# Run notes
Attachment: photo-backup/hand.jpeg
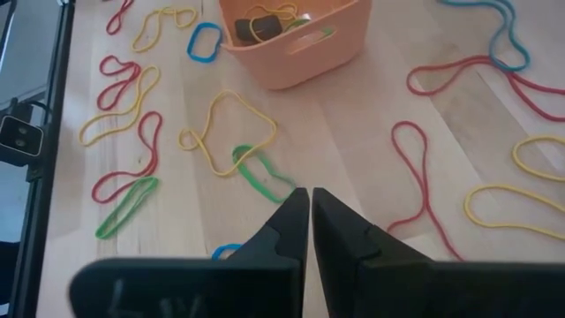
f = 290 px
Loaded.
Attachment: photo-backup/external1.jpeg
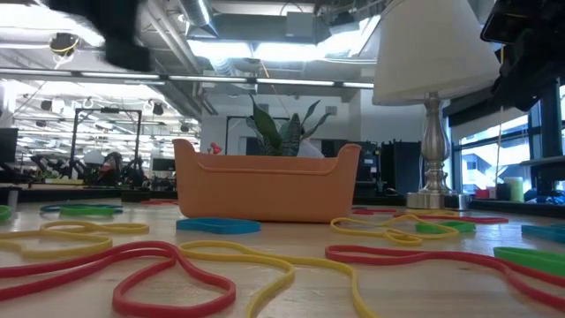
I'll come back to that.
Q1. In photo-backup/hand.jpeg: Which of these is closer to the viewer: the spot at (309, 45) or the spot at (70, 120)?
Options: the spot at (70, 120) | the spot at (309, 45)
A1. the spot at (309, 45)

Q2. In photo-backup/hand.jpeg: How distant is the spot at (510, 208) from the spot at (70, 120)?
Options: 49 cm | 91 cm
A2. 49 cm

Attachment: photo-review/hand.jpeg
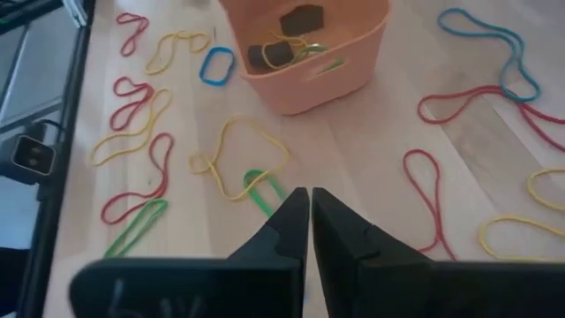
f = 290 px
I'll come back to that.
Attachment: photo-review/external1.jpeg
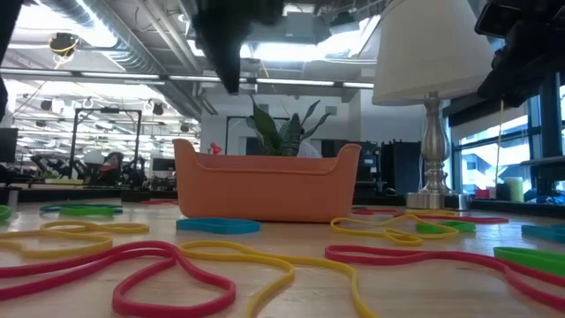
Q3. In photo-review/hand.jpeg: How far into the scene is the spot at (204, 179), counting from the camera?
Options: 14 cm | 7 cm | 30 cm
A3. 30 cm

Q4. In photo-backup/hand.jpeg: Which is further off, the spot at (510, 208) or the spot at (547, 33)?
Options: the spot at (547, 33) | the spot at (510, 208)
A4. the spot at (547, 33)

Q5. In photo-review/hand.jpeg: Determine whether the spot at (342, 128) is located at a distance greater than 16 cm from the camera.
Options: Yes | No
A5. Yes

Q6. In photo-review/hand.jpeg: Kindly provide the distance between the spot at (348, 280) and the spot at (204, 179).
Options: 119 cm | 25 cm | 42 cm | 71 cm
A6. 25 cm

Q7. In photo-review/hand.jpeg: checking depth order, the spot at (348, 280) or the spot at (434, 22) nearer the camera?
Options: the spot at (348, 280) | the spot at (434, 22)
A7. the spot at (348, 280)

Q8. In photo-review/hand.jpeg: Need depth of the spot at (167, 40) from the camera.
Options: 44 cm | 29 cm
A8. 44 cm

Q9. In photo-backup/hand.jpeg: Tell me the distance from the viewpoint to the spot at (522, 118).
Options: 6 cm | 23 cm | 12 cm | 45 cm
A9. 23 cm

